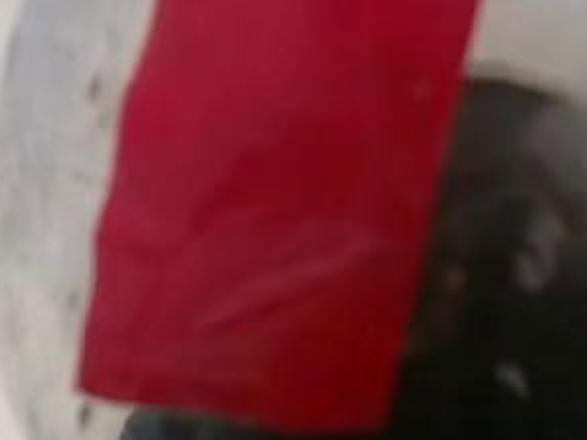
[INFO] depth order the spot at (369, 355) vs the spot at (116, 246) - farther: spot at (116, 246)
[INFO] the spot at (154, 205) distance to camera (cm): 12.7
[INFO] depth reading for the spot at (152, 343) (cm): 11.4
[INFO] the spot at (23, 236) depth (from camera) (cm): 16.6
